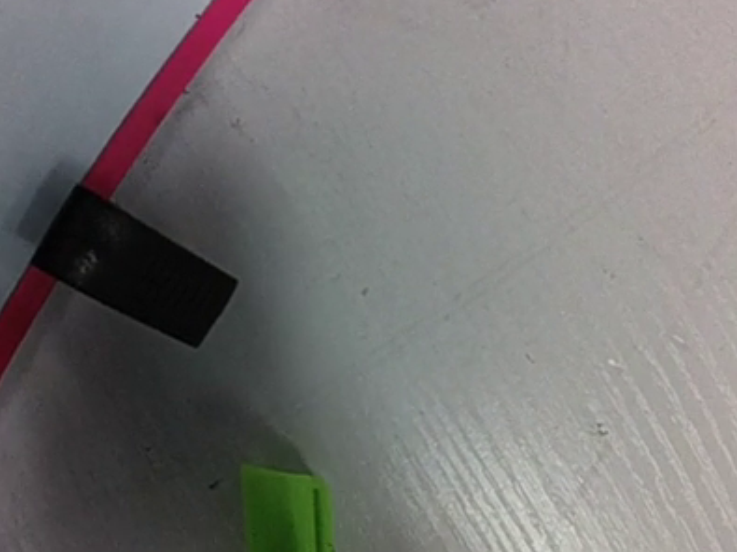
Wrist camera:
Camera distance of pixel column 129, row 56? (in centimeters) 8.8
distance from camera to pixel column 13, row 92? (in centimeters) 7.2
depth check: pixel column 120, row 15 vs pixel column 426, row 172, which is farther pixel column 426, row 172
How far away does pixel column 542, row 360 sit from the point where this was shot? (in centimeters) 11.3
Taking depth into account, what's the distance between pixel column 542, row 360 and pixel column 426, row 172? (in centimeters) 4.1
